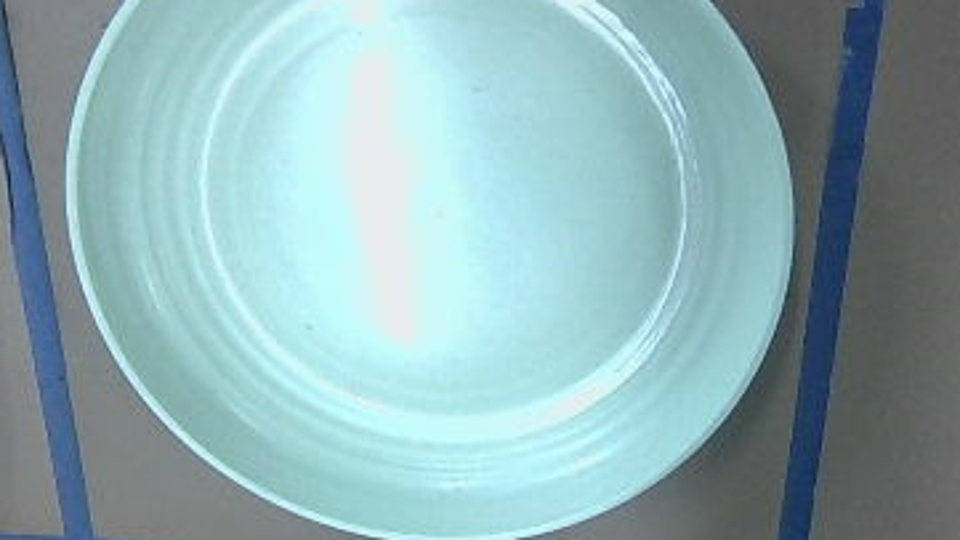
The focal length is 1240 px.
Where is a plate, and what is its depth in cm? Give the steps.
Pixel: (429, 182)
Edges: (67, 203), (791, 203)
Size in pixels = 791 − 67 = 724 px
Actual size ≈ 19.5 cm
Distance = focal length × actual size / size in pixels = 1240 × 19.5 / 724 = 33.4 cm
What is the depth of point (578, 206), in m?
0.352
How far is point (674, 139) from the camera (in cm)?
33.9
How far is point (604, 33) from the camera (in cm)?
32.7
